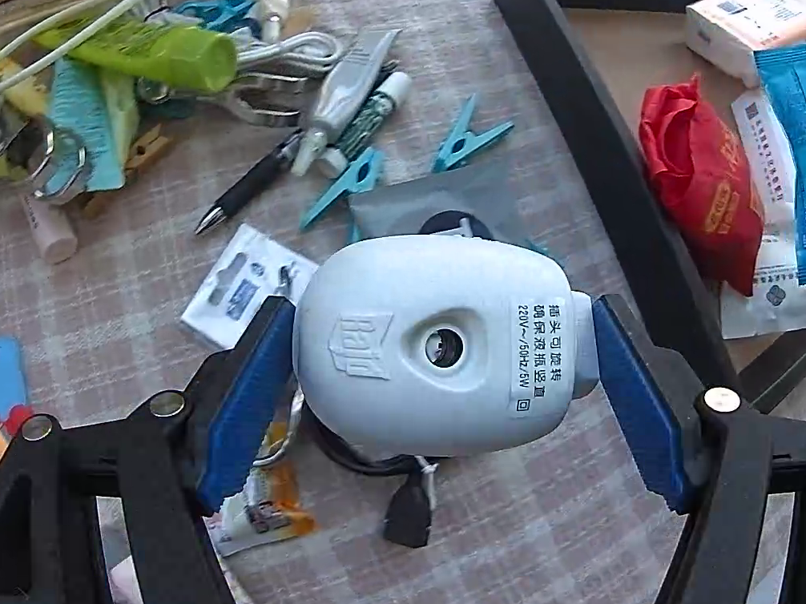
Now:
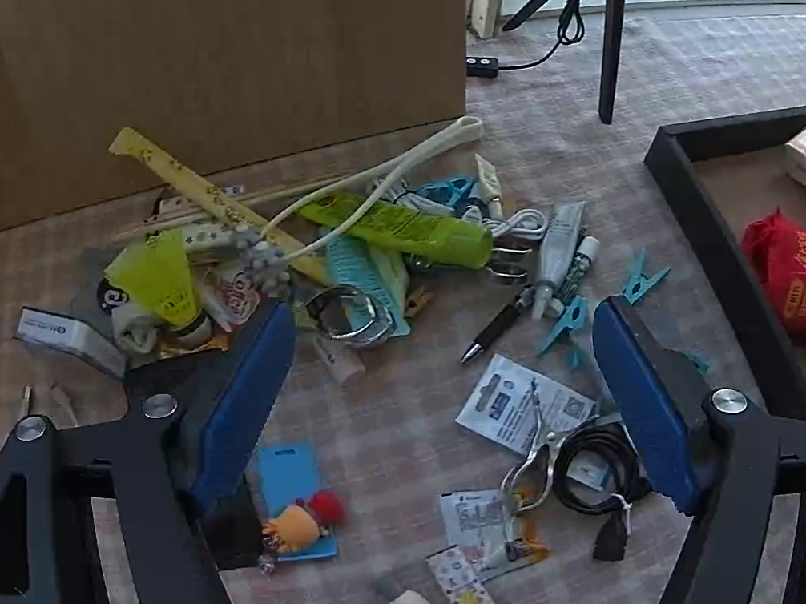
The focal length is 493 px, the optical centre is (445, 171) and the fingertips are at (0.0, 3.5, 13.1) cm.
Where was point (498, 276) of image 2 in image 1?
[258, 114]
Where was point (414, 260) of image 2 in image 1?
[144, 88]
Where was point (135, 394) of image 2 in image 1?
out of view
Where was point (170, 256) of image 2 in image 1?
out of view
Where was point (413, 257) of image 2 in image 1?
[142, 84]
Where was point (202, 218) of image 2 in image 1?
out of view
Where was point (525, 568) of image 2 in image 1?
[283, 544]
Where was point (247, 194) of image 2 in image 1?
out of view
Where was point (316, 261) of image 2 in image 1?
[39, 96]
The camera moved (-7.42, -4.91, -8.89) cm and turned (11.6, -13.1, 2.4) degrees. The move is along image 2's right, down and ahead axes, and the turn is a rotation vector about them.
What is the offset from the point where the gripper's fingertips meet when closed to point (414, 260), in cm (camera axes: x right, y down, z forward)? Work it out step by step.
In image 1: (144, 88)
Lens distortion: too large to triangulate
Estimated depth ≈ 32.4 cm
Right of the camera = (x - centre x) × depth / focal length = (414 - 445) × 32.4 / 493 = -2.0 cm
Down from the camera = (y - centre y) × depth / focal length = (260 - 171) × 32.4 / 493 = 5.8 cm
Offset = (right, down, depth) - fingertips = (-2.0, 5.8, 32.4) - (0.0, 3.5, 13.1) = (-2.0, 2.3, 19.3) cm
Between the fingers? no
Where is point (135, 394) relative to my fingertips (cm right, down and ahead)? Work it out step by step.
In image 1: out of view, so can't triangulate
Estimated depth ≈ 25.2 cm
Right of the camera ≈ -20.3 cm
Down from the camera ≈ 14.6 cm
Offset = (right, down, depth) - fingertips = (-20.3, 14.6, 25.2) - (0.0, 3.5, 13.1) = (-20.3, 11.1, 12.1) cm
Between the fingers? no
